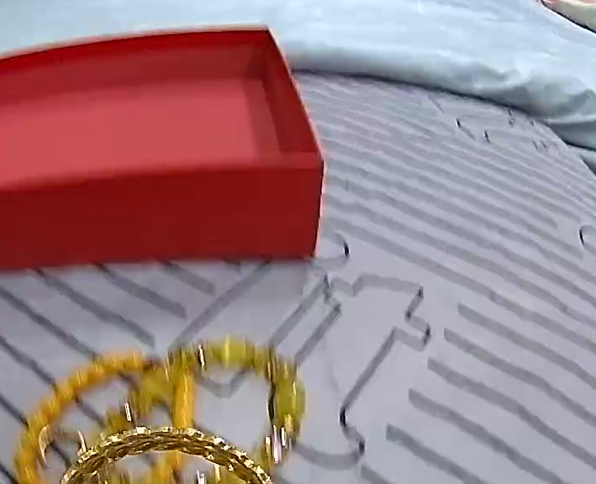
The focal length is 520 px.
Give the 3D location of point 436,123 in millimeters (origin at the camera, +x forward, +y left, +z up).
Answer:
(381, -107, 92)

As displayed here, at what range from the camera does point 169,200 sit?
0.207 m

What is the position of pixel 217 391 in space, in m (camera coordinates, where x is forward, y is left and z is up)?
(0.178, 0.028, -0.053)

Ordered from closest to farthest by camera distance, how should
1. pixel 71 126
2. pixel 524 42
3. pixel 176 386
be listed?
pixel 176 386, pixel 71 126, pixel 524 42

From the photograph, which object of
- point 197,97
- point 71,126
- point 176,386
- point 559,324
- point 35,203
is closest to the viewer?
point 176,386

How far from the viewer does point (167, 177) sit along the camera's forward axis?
200 millimetres

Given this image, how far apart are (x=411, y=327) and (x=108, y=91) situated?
316mm

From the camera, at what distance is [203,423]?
0.167 meters

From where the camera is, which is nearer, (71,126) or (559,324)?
(559,324)

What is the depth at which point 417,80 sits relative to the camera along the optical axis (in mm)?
440

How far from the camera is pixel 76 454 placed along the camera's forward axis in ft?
0.498

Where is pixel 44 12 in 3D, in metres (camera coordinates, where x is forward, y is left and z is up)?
(0.541, 0.279, 0.300)

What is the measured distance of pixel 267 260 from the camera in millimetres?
235

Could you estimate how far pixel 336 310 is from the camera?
21.5 cm

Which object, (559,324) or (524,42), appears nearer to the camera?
(559,324)

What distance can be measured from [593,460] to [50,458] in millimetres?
203

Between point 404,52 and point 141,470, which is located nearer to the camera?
point 141,470

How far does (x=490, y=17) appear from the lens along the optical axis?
2.183ft

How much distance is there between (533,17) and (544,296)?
0.735m

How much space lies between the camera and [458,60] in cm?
43.9

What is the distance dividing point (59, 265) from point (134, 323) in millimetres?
53

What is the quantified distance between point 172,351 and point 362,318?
0.257 feet

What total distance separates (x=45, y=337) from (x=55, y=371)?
2.0cm
